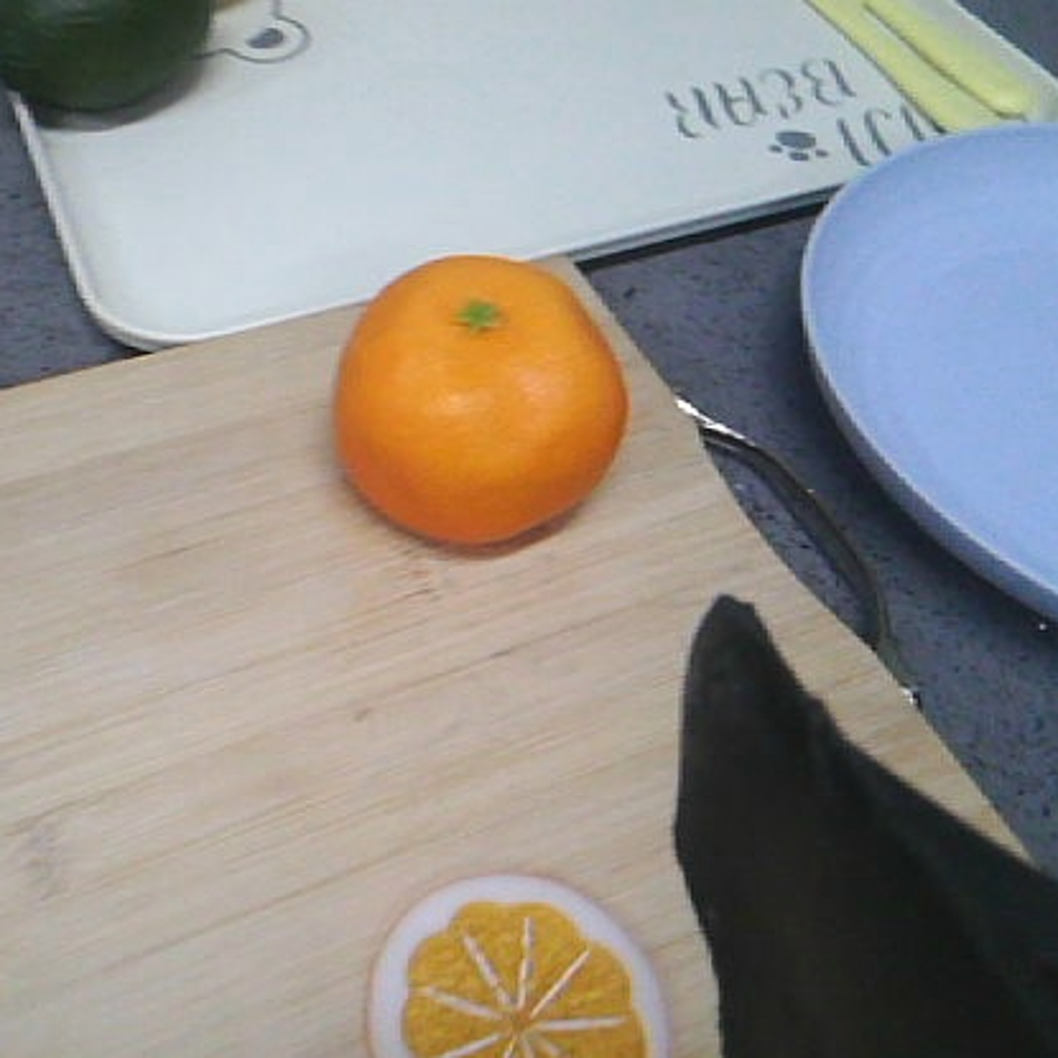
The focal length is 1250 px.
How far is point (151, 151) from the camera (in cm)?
45.6
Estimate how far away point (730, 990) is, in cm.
10.3
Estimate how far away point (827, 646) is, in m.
0.310
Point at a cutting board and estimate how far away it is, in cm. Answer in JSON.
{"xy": [258, 715], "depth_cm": 29.2}
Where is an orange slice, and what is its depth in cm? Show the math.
Location: (513, 1000)
Opposite edges: (370, 1008), (664, 1008)
Size in the image = 664 - 370 = 294 px
True size ≈ 5.8 cm
Depth = focal length · true size / size in the image = 1250 · 5.8 / 294 = 24.7 cm
